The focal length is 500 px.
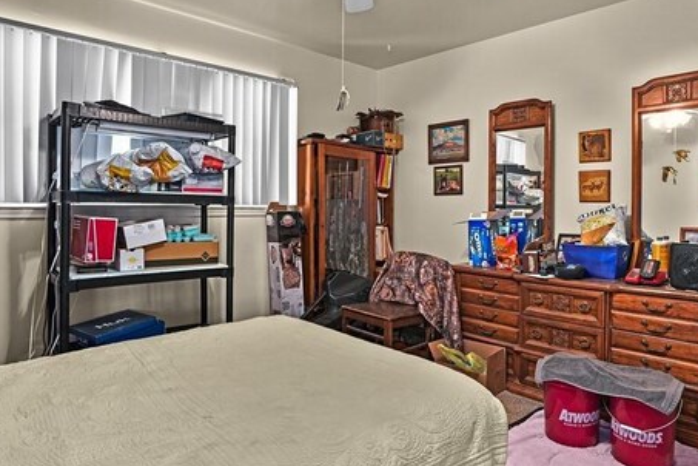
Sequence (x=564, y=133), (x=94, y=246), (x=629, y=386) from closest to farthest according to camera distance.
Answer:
(x=629, y=386)
(x=94, y=246)
(x=564, y=133)

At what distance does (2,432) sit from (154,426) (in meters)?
0.34

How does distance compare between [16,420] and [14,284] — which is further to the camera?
[14,284]

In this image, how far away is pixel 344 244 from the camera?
409 centimetres

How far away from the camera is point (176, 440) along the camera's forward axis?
1.17 meters

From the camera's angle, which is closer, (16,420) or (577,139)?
(16,420)

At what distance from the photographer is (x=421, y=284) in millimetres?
3530

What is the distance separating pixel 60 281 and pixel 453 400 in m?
2.20

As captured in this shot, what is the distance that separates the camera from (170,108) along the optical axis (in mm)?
3438

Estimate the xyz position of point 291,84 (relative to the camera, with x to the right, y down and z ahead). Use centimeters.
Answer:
(-45, -120, 399)

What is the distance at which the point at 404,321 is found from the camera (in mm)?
3378

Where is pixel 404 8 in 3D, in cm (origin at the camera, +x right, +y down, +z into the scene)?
(37, -147, 317)

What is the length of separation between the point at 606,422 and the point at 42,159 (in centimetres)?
351

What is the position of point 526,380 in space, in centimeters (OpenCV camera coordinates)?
(113, 93, 309)

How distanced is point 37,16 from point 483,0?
2608 mm

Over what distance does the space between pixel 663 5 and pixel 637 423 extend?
7.80 feet

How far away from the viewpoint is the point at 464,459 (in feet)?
4.19

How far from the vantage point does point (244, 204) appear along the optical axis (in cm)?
380

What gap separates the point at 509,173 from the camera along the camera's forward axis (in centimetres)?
359

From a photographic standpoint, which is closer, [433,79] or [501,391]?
[501,391]

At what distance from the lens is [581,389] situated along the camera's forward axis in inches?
93.9

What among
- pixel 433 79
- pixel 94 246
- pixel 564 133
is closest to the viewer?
pixel 94 246

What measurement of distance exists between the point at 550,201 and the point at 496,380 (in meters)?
1.27
